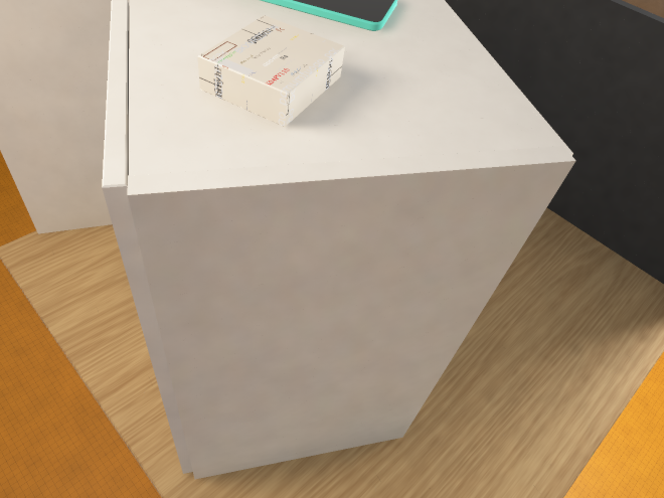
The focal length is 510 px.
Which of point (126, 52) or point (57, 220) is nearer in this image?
point (126, 52)

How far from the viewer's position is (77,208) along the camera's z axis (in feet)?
2.971

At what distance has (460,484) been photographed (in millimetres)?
735

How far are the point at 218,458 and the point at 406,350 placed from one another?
0.296 m

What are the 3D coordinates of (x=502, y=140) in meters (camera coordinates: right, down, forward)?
(0.124, -0.079, 0.376)

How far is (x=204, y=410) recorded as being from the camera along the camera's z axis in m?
0.535

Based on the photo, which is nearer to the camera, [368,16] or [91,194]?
[368,16]

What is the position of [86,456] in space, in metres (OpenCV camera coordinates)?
(-0.721, 0.607, 1.477)

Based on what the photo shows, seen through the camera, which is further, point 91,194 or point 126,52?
point 91,194

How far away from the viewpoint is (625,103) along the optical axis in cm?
93.8

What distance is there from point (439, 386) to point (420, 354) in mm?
304

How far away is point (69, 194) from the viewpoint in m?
0.878

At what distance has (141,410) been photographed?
741 mm

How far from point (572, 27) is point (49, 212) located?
0.998 metres

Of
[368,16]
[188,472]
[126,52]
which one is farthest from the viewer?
[188,472]

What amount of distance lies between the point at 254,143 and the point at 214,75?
0.061 metres

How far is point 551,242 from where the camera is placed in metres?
1.084

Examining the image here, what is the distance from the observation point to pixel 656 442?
1.752 meters

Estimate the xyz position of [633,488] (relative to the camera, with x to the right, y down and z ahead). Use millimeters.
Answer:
(946, 753, 1638)

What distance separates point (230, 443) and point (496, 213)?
428mm

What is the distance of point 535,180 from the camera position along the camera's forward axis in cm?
37.6

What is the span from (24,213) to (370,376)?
197.2cm

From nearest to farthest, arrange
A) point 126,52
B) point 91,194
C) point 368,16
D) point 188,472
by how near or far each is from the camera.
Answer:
point 126,52
point 368,16
point 188,472
point 91,194
